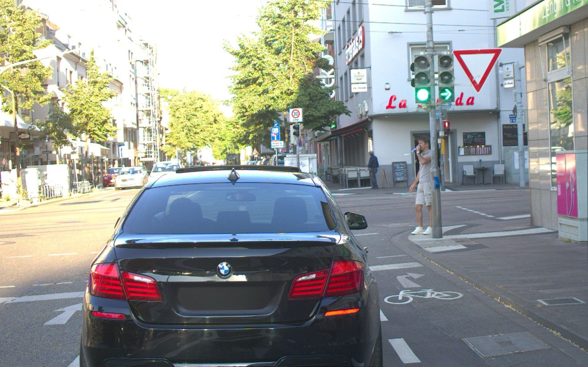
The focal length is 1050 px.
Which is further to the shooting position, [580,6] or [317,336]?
[580,6]

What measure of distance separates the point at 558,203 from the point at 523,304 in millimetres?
8416

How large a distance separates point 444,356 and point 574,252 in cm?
698

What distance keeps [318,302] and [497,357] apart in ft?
8.21

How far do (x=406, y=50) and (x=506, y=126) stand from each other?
18.5 feet

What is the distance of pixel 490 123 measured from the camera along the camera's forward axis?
1843 inches

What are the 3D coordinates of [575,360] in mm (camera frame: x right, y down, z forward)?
(2026, 1286, 7507)

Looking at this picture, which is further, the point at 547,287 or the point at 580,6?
the point at 580,6

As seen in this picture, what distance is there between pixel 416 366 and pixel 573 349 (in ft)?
3.88

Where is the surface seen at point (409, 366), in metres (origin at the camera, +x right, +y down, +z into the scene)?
(0.86, 1.36, 7.68)

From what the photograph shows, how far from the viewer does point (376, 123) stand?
4937cm

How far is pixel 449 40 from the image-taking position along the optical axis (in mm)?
46715

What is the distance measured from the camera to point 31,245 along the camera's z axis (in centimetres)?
1886

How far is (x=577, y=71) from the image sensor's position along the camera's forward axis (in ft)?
53.3

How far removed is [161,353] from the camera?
18.6 feet

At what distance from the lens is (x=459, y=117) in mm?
46796

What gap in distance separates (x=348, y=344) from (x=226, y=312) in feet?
2.31

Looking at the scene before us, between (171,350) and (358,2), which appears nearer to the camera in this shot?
(171,350)

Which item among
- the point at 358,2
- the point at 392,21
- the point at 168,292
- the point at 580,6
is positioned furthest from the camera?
the point at 358,2

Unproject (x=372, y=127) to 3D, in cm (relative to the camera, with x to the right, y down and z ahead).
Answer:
(388, -252, 5085)

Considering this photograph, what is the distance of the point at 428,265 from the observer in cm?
1401

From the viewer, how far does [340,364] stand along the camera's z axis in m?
5.74

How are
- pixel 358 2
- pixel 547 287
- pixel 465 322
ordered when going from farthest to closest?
pixel 358 2 > pixel 547 287 > pixel 465 322
